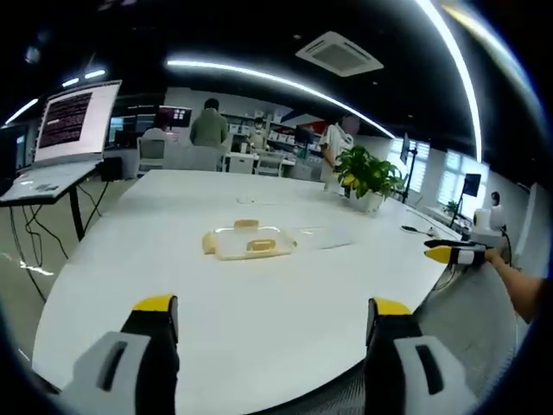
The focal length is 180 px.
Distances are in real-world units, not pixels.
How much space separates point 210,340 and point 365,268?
355 millimetres

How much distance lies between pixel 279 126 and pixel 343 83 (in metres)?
3.14

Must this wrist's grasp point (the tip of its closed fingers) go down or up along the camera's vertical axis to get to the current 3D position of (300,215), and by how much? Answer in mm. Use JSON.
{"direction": "up", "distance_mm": 46}

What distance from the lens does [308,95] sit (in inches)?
183.25

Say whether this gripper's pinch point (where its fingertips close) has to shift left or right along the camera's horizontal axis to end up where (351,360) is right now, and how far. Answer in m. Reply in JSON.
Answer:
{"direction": "right", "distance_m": 0.100}

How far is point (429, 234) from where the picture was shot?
0.74 m

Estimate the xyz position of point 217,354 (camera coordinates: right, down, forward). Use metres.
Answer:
(-0.063, 0.155, 0.152)

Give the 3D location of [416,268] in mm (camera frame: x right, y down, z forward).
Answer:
(423, 159, 397)

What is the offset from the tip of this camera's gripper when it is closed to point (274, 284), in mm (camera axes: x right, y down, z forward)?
(4, 65, 165)

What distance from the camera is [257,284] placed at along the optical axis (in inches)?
11.03

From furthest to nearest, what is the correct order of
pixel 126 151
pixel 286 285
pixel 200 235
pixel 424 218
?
pixel 126 151, pixel 424 218, pixel 200 235, pixel 286 285

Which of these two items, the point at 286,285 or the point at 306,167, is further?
the point at 306,167

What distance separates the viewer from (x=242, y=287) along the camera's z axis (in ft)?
0.88

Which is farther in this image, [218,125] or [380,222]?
[218,125]

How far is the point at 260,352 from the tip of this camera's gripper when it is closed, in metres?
0.12

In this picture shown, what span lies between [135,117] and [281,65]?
13.990 feet

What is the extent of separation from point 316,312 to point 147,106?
6071 millimetres

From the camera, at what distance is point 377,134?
18.204ft

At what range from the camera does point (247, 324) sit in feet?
0.66

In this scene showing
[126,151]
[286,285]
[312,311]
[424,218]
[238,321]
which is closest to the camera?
[238,321]

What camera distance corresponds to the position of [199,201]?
0.59 metres

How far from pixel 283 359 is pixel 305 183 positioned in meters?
1.24

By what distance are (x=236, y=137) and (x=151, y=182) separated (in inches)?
192.91

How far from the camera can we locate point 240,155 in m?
3.21

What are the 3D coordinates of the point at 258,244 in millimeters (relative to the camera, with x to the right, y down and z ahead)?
(-28, 56, 344)

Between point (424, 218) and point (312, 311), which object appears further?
point (424, 218)

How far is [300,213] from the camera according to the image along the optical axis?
65.6 centimetres
